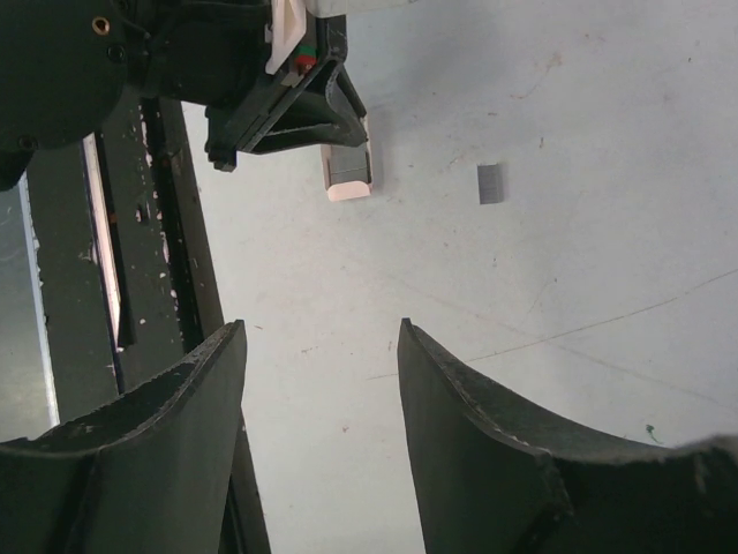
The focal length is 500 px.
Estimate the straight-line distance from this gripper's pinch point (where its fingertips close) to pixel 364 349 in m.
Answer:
0.193

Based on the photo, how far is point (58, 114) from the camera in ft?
0.424

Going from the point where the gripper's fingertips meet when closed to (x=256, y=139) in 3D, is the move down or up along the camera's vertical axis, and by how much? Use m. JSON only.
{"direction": "up", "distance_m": 0.085}

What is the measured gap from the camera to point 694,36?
0.323 m

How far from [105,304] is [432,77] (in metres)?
0.298

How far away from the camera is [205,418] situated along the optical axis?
0.096m

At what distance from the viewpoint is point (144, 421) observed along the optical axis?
7.5 centimetres

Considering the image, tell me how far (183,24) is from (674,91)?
292 mm

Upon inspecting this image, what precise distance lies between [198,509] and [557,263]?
0.920 ft

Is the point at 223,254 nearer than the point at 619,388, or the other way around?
the point at 619,388

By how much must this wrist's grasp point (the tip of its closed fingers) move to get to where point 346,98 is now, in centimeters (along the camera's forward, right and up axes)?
(12.4, 0.2, 11.5)

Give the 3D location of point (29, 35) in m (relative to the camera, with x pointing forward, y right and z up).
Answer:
(0.116, -0.085, 0.060)

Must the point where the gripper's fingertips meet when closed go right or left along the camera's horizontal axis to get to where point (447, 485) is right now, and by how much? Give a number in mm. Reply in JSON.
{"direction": "right", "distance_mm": 29}

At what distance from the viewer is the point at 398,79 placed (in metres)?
0.354

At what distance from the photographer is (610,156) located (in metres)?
0.324

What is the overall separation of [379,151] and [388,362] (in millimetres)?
146

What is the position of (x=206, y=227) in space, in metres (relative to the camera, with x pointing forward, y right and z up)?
(0.369, -0.124, 0.037)

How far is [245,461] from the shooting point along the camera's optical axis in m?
0.348

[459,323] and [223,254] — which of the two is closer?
[459,323]

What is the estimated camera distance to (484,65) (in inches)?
13.56

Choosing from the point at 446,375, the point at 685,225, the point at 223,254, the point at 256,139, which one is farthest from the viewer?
the point at 223,254

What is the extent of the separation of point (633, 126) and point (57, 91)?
1.051 ft

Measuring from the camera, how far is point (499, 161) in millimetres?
336

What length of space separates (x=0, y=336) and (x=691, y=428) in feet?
1.651

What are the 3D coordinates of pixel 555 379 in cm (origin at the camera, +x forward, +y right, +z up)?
(31.6, 11.3, -6.3)

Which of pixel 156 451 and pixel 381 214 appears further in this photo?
pixel 381 214

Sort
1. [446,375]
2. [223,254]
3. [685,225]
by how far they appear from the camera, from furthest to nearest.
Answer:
1. [223,254]
2. [685,225]
3. [446,375]
